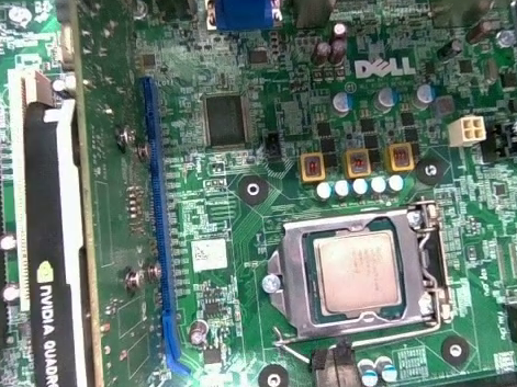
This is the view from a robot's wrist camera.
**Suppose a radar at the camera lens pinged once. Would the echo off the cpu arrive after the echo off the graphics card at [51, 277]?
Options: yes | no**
yes

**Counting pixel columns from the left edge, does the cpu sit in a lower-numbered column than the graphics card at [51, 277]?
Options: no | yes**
no

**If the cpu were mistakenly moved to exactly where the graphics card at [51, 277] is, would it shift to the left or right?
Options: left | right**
left

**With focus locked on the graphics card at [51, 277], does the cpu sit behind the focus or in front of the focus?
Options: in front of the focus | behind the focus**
behind the focus

